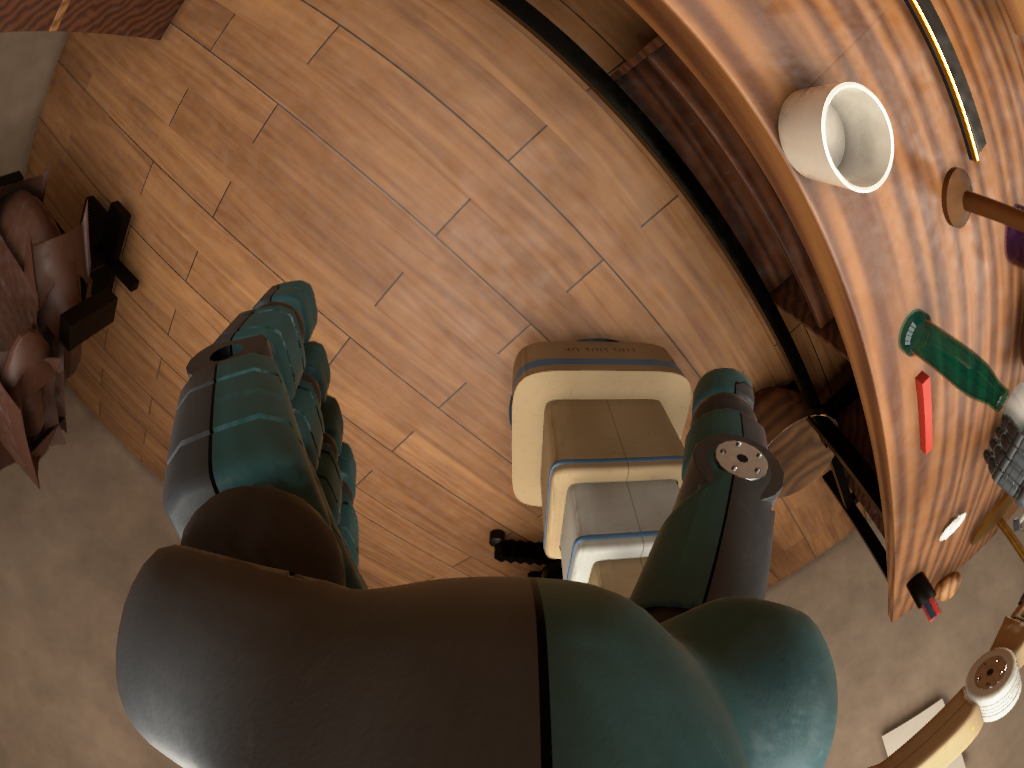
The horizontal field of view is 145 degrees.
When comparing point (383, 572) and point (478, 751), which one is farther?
point (383, 572)

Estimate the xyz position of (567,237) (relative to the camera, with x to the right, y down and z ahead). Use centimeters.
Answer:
(14.9, -39.2, 102.7)

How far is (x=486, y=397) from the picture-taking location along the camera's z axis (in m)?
1.292

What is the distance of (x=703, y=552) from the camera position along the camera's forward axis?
82mm

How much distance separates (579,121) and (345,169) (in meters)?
0.629

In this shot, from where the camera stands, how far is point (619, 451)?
869mm

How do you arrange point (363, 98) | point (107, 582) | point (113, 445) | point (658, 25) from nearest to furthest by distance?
1. point (658, 25)
2. point (363, 98)
3. point (107, 582)
4. point (113, 445)

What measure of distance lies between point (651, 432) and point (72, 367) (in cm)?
175.3

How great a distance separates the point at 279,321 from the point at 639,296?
111.7cm

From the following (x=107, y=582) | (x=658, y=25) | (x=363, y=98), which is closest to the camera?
(x=658, y=25)

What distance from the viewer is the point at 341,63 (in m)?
0.762

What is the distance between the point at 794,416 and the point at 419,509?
1.425 m

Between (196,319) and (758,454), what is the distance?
1618 mm

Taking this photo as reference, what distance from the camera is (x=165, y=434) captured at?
143.4cm

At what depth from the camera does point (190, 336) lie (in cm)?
117.4

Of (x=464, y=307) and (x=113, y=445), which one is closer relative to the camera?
(x=464, y=307)

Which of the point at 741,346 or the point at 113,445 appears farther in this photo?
the point at 113,445

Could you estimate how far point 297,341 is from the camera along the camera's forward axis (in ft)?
0.388

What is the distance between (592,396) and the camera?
105.1cm

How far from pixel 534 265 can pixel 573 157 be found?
314 mm

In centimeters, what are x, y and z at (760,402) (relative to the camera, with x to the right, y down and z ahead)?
(82.9, 6.2, 117.1)

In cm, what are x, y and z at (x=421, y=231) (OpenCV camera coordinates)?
(-24.5, -41.2, 102.0)

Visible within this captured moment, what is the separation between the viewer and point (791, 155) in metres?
0.220
